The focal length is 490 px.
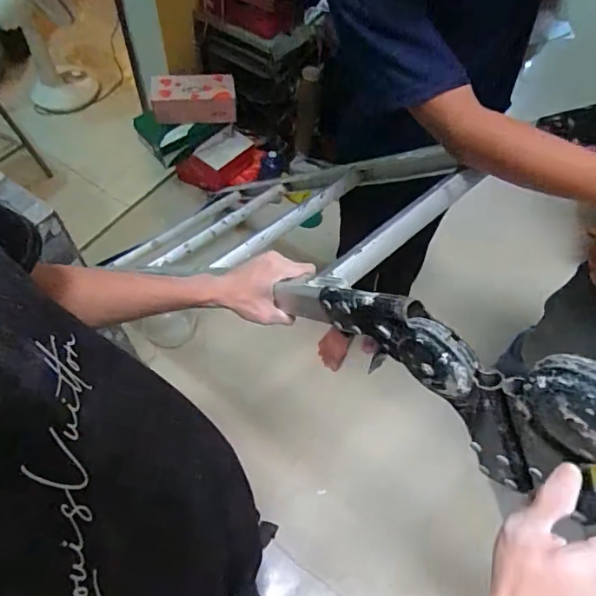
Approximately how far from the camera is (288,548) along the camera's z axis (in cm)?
132.3

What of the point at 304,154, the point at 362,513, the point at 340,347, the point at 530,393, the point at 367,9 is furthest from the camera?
the point at 304,154

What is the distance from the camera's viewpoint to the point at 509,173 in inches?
24.12

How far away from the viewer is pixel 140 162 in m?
1.881

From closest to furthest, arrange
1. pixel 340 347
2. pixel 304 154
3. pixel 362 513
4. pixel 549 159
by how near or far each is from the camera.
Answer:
1. pixel 549 159
2. pixel 362 513
3. pixel 340 347
4. pixel 304 154

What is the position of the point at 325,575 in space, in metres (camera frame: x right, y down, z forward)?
(0.071, 0.718, 1.275)

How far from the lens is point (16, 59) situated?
6.120 ft

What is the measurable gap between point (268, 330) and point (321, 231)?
442mm

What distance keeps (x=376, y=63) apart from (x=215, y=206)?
24.62 inches

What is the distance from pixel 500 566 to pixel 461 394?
0.125 meters

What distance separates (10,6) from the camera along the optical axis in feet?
5.658

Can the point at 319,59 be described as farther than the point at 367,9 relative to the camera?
Yes

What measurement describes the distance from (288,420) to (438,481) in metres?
0.468

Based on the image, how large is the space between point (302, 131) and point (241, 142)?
0.222m

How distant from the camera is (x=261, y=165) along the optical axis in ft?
5.721

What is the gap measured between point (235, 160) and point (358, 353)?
2.554 feet

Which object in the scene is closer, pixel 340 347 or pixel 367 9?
pixel 367 9

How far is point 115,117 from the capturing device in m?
1.959

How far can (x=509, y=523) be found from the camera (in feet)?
1.068

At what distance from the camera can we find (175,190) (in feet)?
6.049

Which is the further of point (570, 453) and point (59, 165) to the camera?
point (59, 165)

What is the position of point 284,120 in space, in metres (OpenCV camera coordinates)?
(-0.048, -0.628, 1.743)

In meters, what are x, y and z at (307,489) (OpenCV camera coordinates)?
(0.029, 0.554, 1.426)
